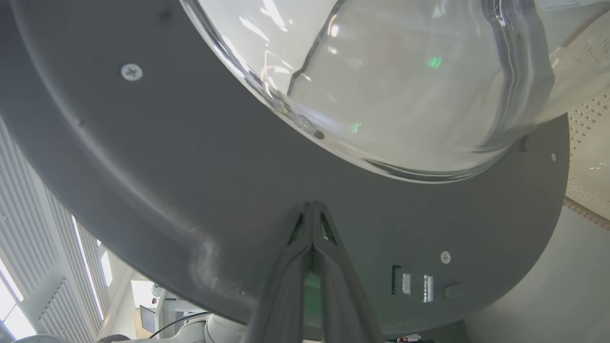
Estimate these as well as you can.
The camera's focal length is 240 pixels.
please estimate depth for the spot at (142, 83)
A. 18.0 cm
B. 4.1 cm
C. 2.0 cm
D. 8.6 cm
D
